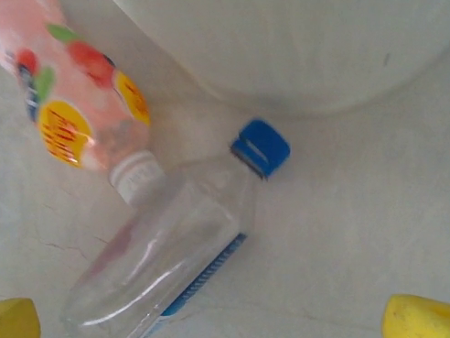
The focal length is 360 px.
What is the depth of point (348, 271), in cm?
21.1
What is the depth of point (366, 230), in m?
0.211
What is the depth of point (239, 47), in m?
0.141
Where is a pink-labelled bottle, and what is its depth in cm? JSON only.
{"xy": [89, 112], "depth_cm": 20.4}
